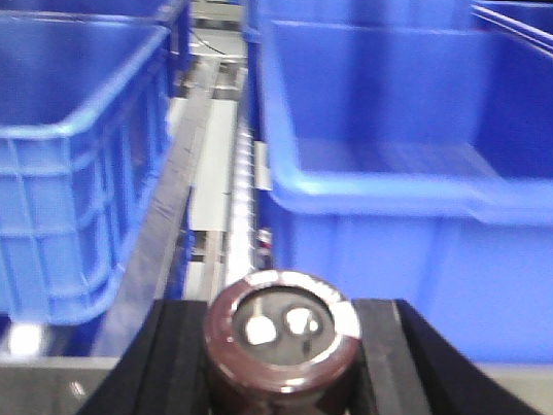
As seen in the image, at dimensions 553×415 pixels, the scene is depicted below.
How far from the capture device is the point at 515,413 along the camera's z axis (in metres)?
0.072

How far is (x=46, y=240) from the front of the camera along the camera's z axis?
0.371 meters

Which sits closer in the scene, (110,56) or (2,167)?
(2,167)

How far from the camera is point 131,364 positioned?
0.087 metres

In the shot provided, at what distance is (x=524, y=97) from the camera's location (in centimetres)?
62.0

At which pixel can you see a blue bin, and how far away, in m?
[413,227], 0.321 m

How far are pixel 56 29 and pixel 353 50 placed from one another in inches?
15.04

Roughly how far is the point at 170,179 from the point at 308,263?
0.297 m

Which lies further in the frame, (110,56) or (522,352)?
(110,56)

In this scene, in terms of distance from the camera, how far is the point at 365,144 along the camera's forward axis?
73.3 centimetres

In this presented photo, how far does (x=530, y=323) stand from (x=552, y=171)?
25.4cm

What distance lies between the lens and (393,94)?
714 millimetres

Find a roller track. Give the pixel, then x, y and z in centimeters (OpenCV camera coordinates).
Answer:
(244,195), at (-3.9, -1.5, 63.5)

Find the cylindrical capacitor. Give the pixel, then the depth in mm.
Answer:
(282, 327), 91 mm

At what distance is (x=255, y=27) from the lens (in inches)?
28.76

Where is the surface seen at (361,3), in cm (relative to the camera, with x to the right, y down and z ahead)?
(11.4, -27.2, 69.6)

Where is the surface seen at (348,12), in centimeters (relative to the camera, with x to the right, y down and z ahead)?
(9.7, -26.2, 70.2)

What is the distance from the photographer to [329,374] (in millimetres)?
82

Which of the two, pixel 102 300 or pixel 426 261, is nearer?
pixel 426 261

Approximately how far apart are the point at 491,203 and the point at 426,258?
0.057m
